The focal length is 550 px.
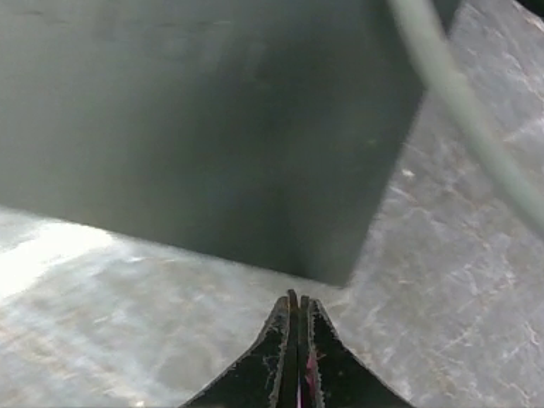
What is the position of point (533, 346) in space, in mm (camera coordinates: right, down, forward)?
(101, 55, 204)

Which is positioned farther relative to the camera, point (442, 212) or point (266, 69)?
point (442, 212)

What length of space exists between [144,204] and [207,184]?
0.016m

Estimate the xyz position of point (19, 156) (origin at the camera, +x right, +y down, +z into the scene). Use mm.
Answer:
(-58, -11, 130)

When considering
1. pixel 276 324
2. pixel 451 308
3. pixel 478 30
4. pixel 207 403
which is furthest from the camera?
pixel 451 308

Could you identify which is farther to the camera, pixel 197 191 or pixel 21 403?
pixel 21 403

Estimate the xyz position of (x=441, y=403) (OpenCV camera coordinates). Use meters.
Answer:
(0.066, 0.077, 0.206)

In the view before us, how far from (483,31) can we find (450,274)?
80 mm

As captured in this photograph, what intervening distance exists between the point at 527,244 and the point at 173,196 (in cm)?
12.6

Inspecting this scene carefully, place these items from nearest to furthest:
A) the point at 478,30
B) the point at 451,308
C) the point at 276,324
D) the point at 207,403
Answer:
1. the point at 207,403
2. the point at 276,324
3. the point at 478,30
4. the point at 451,308

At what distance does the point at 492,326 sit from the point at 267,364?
0.436ft

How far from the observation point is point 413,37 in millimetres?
132

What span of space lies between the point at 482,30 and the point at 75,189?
123 mm

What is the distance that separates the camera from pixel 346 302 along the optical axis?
186 millimetres

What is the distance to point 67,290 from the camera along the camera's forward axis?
0.170 meters

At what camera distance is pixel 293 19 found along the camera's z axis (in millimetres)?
129

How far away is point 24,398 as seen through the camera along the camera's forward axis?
0.588 feet

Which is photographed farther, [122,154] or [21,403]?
[21,403]

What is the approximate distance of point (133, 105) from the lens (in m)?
0.131

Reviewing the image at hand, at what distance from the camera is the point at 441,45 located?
5.28 inches

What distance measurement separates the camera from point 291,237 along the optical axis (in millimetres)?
147

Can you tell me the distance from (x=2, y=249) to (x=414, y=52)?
126 mm

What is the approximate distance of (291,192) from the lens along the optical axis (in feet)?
0.469
